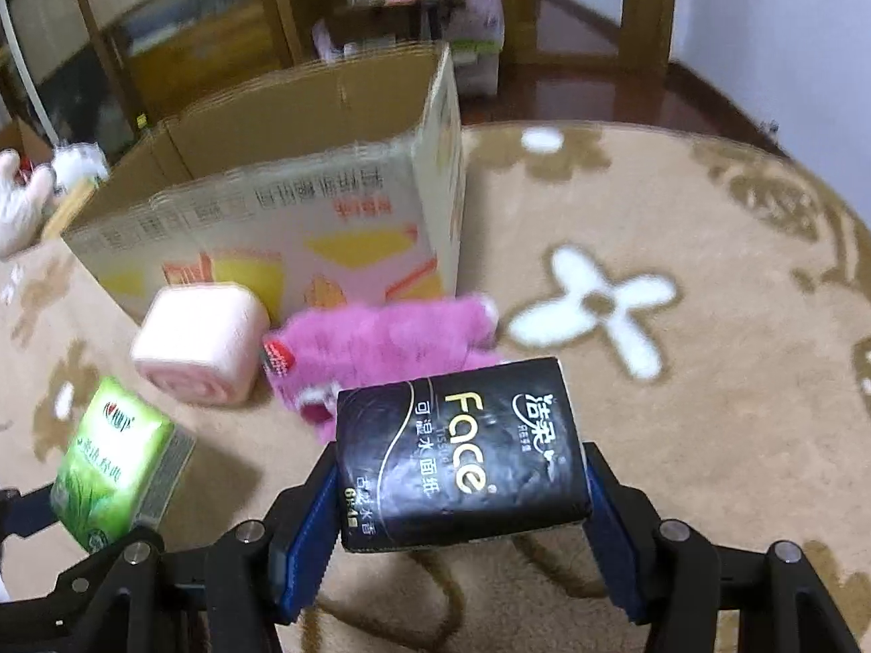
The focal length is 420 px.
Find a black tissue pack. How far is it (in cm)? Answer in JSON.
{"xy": [465, 456], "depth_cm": 9.7}
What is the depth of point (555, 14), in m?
1.592
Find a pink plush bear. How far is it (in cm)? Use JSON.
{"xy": [324, 353], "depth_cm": 17.3}
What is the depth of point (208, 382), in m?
0.184
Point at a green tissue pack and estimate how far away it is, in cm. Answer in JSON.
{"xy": [123, 465], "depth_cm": 11.5}
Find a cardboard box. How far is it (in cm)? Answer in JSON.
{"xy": [316, 184], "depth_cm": 14.7}
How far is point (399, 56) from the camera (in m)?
0.219
